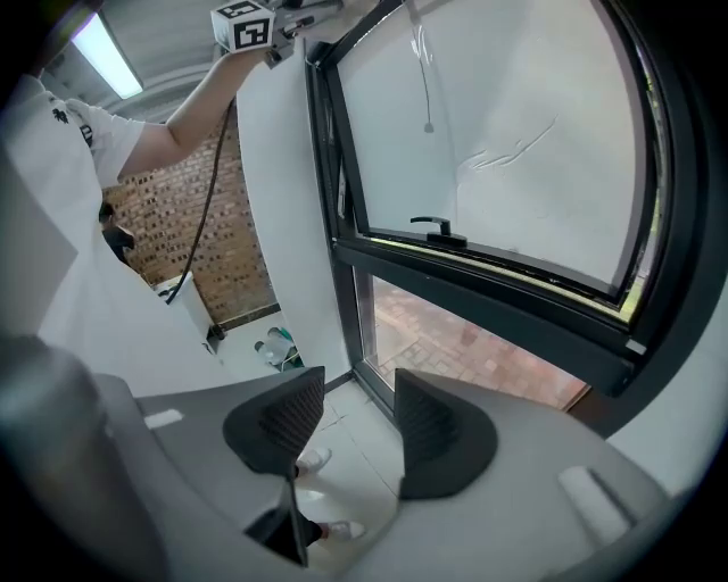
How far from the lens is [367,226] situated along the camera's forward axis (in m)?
0.65

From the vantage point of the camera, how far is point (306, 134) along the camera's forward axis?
18.54 inches

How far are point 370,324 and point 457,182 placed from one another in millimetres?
785

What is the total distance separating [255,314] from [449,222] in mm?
1971

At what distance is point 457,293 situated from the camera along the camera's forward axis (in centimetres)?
28.5

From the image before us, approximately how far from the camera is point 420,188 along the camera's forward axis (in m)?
0.40

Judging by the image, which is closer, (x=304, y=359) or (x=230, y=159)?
(x=304, y=359)

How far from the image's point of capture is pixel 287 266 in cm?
62.2

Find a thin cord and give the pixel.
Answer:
(423, 80)

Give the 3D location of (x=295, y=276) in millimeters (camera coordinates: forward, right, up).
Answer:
(654, -265, 45)

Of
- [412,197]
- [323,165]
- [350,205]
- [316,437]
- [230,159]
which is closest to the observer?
[412,197]

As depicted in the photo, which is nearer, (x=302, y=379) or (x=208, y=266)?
(x=302, y=379)

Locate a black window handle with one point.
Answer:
[446,237]

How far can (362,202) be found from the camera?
0.61 m

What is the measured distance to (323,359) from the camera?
0.89 metres

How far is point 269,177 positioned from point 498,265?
2.264 ft

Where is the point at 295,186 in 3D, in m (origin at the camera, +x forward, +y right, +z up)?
(0.530, -0.235, 0.356)

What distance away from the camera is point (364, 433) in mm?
734

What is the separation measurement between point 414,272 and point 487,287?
5.98 inches
